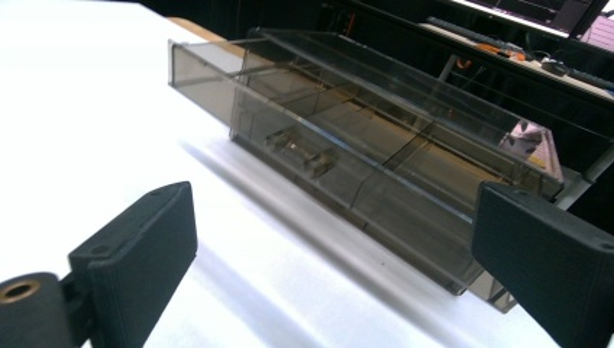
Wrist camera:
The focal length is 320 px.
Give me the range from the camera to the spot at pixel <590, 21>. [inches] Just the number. 47.3
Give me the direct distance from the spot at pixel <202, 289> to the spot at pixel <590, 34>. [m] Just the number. 1.685
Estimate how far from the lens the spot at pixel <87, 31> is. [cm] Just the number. 42.5
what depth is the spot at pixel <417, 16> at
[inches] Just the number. 61.8
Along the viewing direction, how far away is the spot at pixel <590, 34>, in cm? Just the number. 122.6
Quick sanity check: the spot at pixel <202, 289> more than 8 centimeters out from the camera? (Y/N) Y
